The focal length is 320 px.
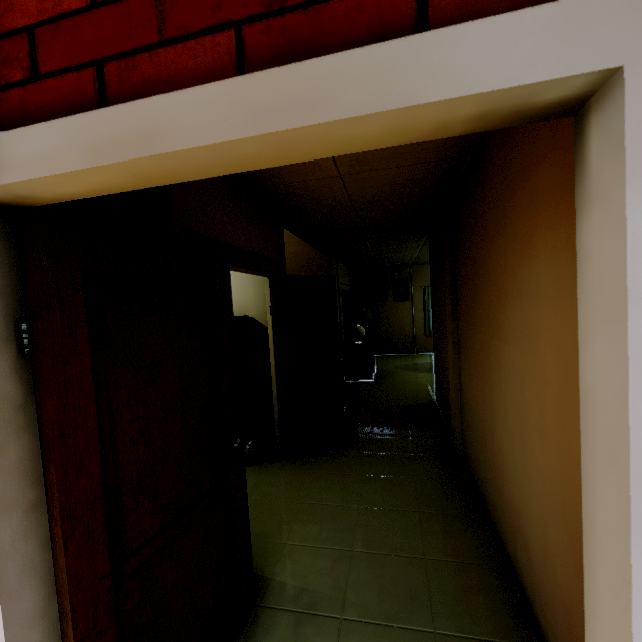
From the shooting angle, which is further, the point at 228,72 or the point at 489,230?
the point at 489,230

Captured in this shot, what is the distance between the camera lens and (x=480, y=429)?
258 centimetres

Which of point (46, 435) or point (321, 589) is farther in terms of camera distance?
point (321, 589)

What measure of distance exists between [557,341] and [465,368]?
180 cm

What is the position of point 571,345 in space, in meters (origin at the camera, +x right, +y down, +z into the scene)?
(0.93, 0.09, 1.20)

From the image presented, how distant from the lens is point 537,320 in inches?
57.8

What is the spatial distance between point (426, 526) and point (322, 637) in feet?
3.70

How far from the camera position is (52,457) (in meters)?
1.00

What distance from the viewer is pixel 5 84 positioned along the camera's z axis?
834mm

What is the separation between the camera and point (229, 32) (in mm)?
696

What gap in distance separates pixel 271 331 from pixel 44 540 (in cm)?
272

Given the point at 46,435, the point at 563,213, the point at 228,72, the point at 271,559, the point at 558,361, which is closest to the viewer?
the point at 228,72

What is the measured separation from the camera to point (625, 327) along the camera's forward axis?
55cm

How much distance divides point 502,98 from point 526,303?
125 centimetres

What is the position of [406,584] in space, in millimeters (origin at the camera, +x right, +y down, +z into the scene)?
(531, 1631, 1988)

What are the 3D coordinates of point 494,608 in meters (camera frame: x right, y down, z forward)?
(0.97, 1.61, 1.80)

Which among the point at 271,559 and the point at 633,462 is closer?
the point at 633,462

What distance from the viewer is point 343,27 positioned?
0.64m

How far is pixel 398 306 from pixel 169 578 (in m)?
9.56

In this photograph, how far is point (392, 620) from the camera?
1770 millimetres

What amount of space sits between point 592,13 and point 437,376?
497 centimetres

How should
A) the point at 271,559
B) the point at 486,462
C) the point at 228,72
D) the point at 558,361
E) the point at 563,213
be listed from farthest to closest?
the point at 486,462
the point at 271,559
the point at 558,361
the point at 563,213
the point at 228,72

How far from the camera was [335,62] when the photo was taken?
615mm
